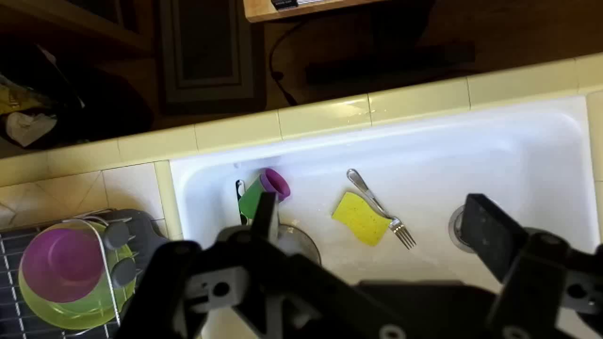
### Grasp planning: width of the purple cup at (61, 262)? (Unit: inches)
Roughly 5.3 inches.

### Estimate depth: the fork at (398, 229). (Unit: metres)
About 0.756 metres.

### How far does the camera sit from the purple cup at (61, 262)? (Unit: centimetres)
It's roughly 58.8 centimetres from the lens.

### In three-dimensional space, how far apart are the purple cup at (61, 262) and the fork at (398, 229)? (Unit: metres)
About 0.641 metres apart.

